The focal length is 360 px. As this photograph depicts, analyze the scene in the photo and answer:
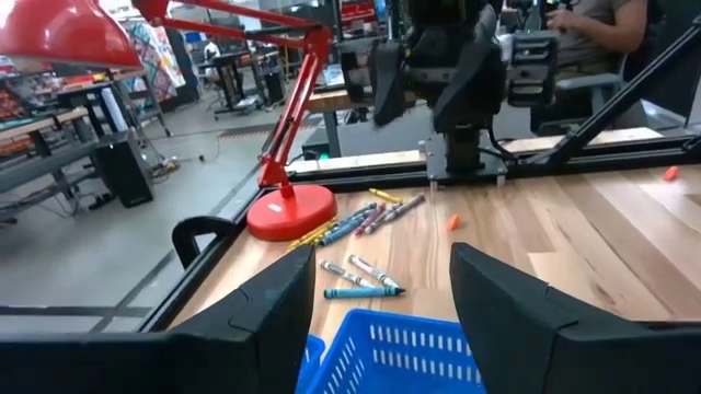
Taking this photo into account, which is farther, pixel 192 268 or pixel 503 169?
pixel 503 169

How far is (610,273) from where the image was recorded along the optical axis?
36.5 centimetres

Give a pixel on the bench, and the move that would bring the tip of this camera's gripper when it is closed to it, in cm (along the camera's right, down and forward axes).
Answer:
(570, 236), offset (25.4, 2.6, 31.9)

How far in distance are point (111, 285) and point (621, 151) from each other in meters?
2.45

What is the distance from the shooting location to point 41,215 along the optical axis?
3.32 meters

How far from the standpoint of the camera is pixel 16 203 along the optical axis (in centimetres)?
295.3

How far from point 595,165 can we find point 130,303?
2128mm

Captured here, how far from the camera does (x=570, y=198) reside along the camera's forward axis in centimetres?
50.6

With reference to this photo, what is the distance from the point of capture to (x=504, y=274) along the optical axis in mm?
83

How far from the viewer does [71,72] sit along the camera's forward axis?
380.5 centimetres

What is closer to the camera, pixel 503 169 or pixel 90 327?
pixel 503 169

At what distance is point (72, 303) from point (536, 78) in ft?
8.17

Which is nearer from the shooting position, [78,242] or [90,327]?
[90,327]

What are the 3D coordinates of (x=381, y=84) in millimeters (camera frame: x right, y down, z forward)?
(23, -93, 286)

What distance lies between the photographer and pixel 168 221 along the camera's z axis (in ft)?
8.94

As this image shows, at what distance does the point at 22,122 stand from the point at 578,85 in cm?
387.7

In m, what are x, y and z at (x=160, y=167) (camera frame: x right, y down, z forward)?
(-2.039, -0.340, 3.744)

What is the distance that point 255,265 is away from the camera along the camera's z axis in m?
0.49
